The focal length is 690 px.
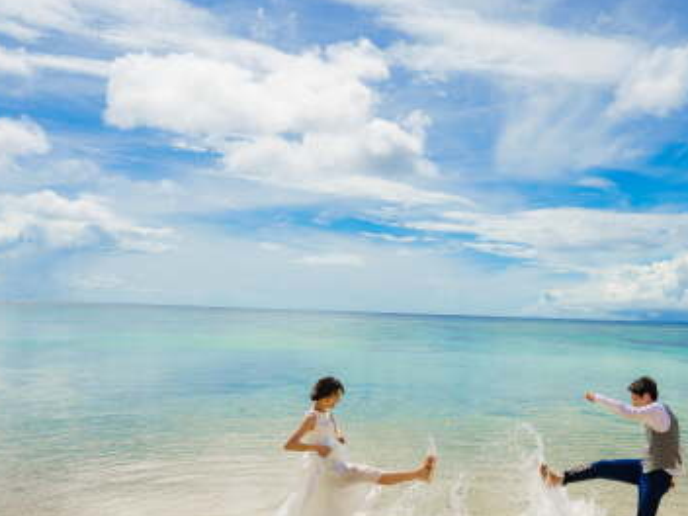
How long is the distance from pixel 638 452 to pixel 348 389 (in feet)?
52.3

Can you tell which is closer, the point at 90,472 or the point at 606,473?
the point at 606,473

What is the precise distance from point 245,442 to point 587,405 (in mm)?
15612

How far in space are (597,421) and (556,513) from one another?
46.9ft

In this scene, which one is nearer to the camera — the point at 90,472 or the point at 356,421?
the point at 90,472

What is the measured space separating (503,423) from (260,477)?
10.2 meters

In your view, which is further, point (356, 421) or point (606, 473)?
point (356, 421)

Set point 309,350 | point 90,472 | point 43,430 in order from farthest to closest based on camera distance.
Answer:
point 309,350
point 43,430
point 90,472

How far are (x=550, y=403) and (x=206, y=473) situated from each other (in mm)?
17169

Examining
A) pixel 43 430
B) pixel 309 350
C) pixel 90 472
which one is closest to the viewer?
pixel 90 472

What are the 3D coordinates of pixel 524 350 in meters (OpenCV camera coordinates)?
(19.38, 10.12, 70.14)

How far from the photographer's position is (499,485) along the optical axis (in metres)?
13.7

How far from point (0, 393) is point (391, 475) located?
2302 cm

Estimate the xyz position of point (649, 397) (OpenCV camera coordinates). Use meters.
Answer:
(4.26, 2.00, 8.88)

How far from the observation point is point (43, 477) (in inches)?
603

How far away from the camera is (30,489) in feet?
47.3

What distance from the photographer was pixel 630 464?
9.34 metres

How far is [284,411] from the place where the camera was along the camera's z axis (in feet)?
81.5

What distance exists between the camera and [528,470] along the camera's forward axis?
47.9ft

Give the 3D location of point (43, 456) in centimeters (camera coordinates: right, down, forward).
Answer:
(-629, 447, 1743)

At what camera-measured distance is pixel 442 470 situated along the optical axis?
15403 millimetres

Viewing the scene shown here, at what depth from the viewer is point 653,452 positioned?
8.86m

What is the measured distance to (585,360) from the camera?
5899cm
